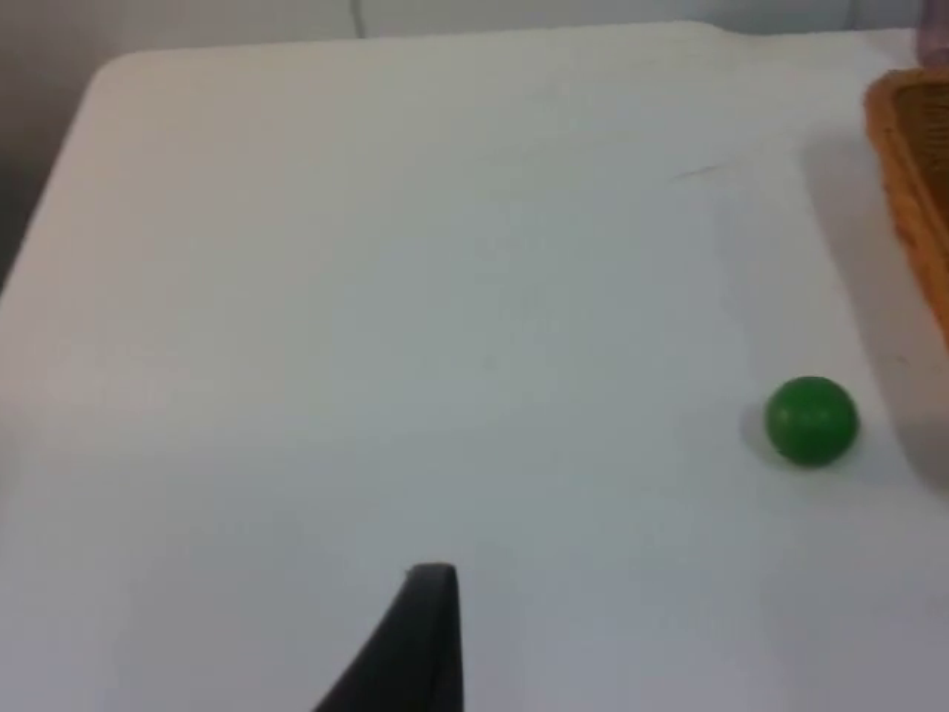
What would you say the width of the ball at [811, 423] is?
1.8 in wide.
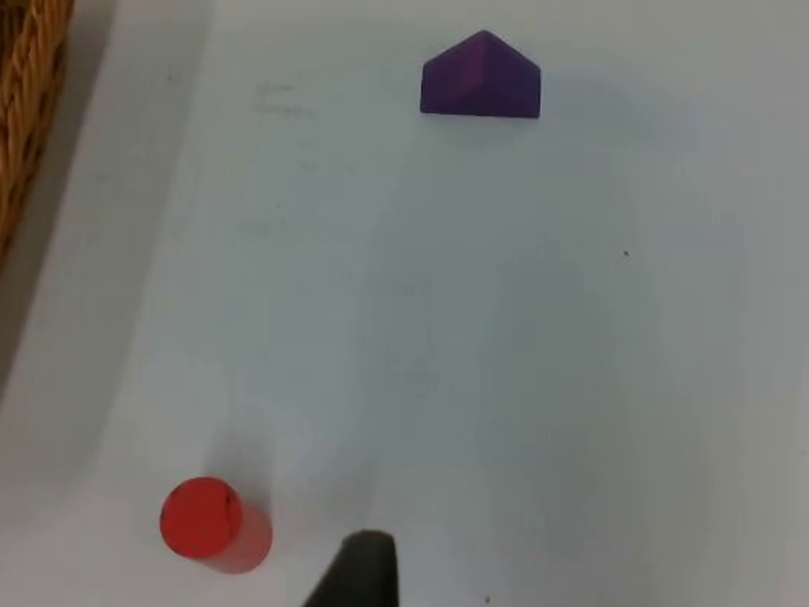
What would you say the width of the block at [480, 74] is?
1.6 in wide.
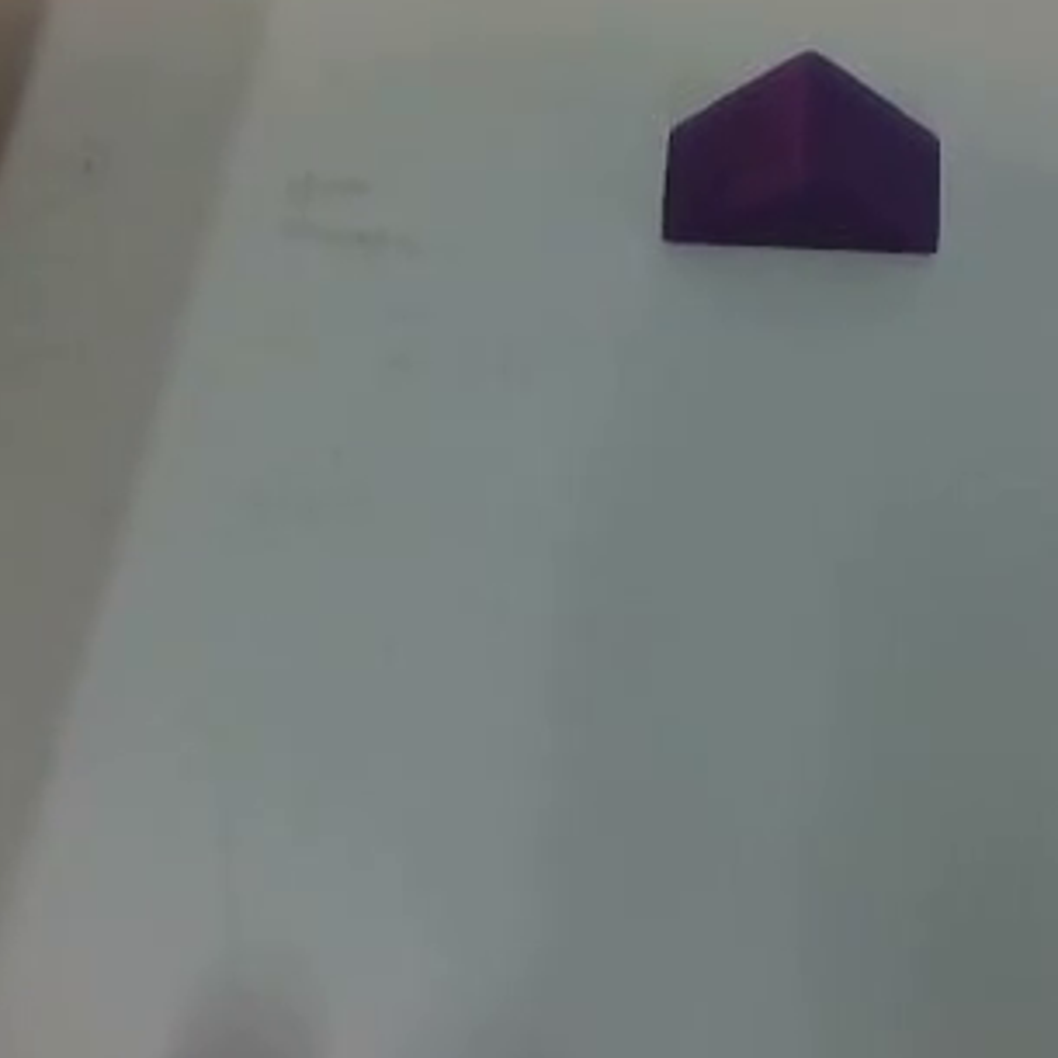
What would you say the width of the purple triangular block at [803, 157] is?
1.5 in wide.
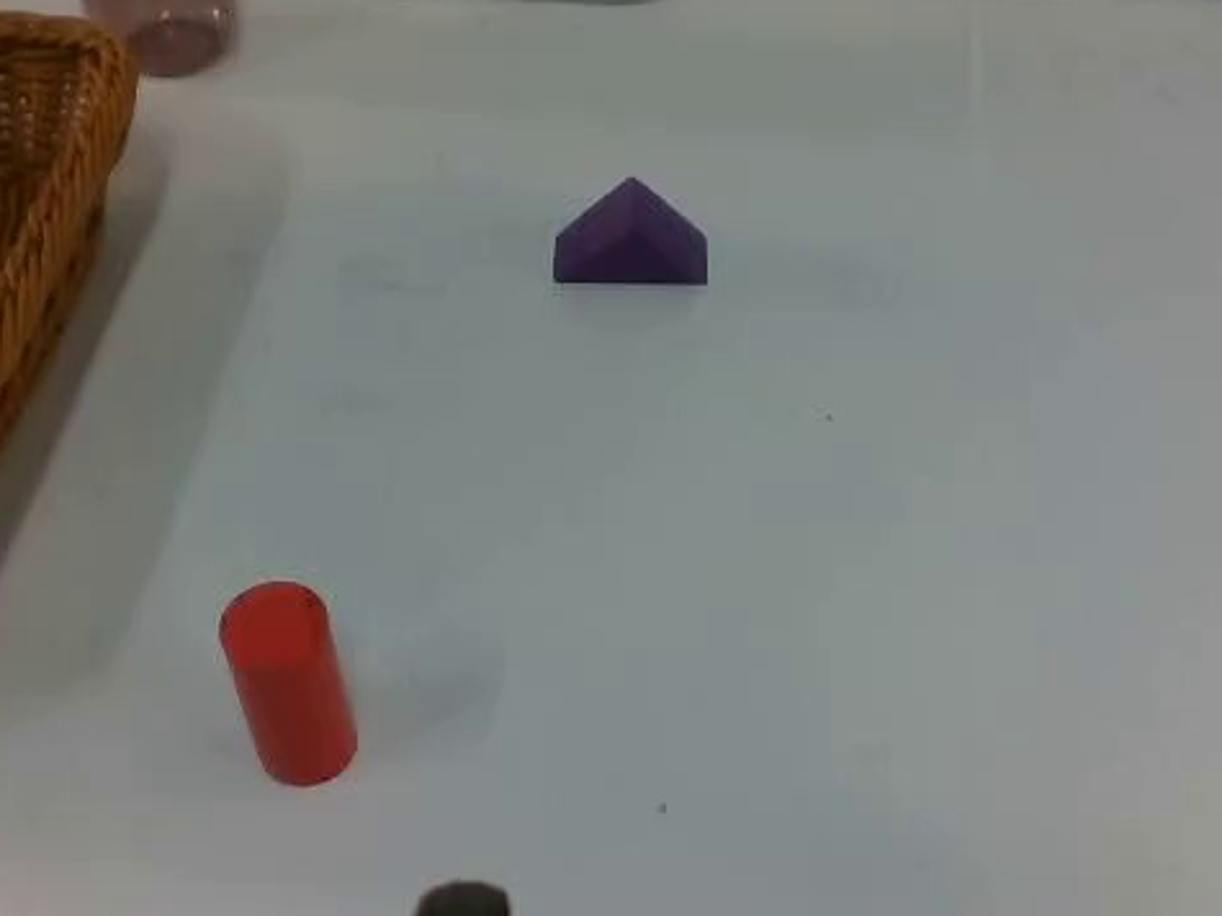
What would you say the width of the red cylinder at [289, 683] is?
1.1 in wide.
